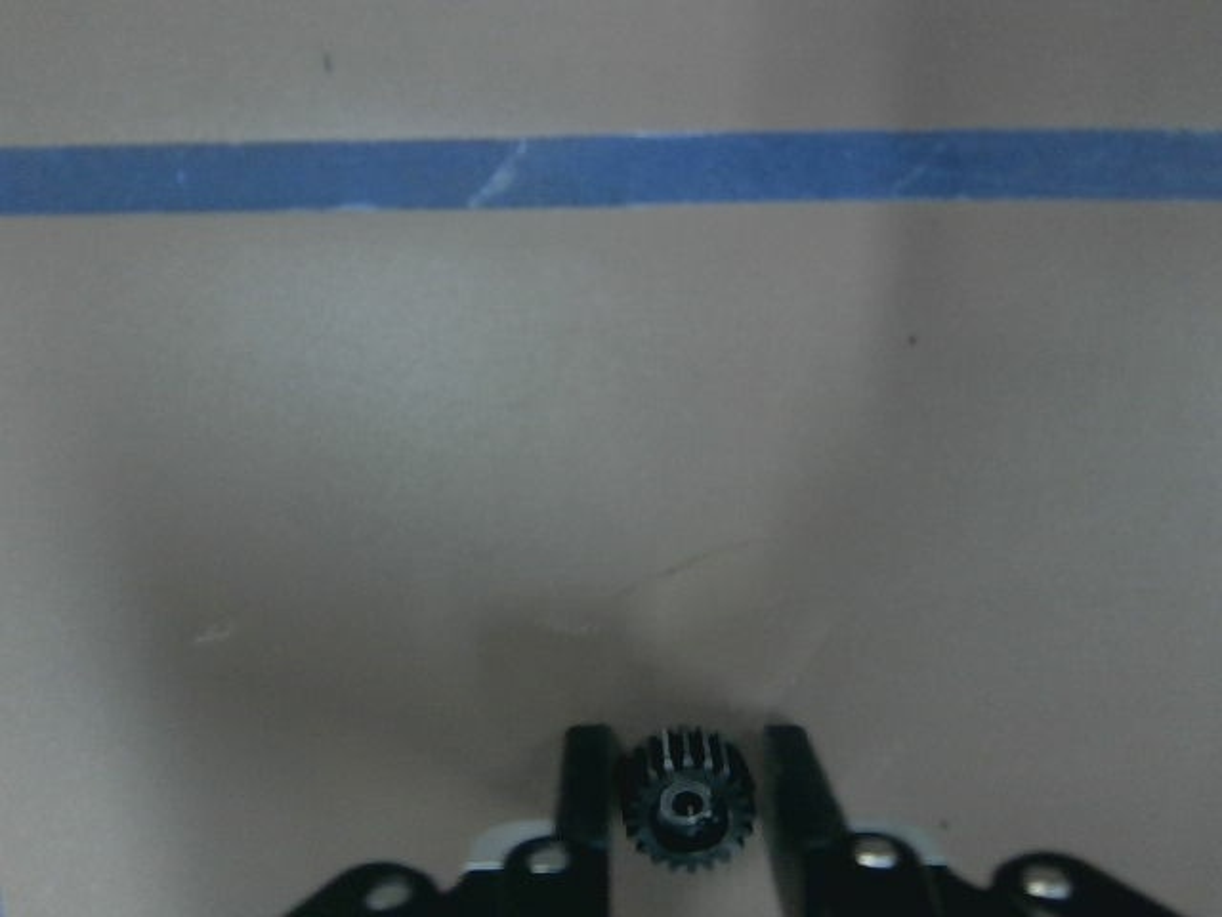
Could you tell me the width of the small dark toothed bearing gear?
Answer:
roughly 2 centimeters
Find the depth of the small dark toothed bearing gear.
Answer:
roughly 15 centimeters
